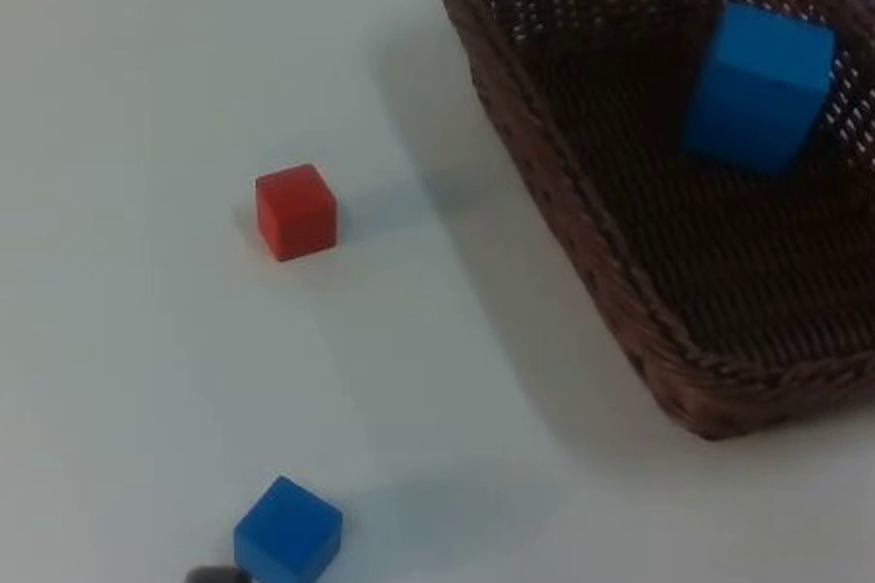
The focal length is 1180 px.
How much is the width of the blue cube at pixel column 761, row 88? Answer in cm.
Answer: ~5.5 centimetres
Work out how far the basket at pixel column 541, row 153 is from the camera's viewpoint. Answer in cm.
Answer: ~49.5 centimetres
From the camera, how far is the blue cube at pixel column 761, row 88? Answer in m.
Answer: ~0.528 metres
